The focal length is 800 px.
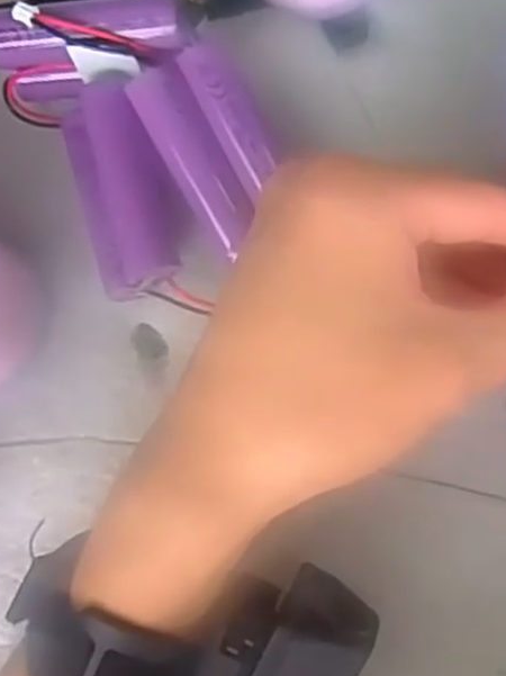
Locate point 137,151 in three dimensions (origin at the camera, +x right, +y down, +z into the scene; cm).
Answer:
(-3.7, -6.0, 26.4)

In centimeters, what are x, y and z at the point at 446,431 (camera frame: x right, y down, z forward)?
(6.5, 3.1, 26.1)

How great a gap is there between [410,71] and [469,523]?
15.5 cm

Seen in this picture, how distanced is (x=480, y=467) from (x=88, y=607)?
0.131 meters

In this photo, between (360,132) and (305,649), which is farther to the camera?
(360,132)

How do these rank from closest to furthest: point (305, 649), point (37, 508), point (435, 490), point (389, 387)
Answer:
point (389, 387) < point (305, 649) < point (435, 490) < point (37, 508)

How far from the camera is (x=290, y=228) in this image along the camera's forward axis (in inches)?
7.49

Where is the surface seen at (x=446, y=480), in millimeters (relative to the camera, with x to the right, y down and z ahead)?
(64, 47, 258)

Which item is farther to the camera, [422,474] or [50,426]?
[50,426]

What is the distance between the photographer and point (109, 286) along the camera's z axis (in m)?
0.273

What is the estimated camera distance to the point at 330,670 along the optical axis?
0.717ft

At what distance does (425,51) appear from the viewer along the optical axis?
0.277 meters

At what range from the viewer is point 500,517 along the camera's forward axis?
254 mm

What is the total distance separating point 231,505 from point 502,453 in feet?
0.364

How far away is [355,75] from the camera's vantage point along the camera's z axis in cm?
27.8

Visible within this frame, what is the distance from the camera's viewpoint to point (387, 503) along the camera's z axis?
0.258 m

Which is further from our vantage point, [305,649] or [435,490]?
[435,490]

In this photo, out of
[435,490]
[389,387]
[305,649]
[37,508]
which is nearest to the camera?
[389,387]

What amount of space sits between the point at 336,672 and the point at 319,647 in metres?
0.010

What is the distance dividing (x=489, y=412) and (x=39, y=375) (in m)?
0.156

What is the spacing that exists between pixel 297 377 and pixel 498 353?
5.2 centimetres

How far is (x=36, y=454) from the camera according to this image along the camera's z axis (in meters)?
0.285

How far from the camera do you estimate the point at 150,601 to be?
0.638 ft
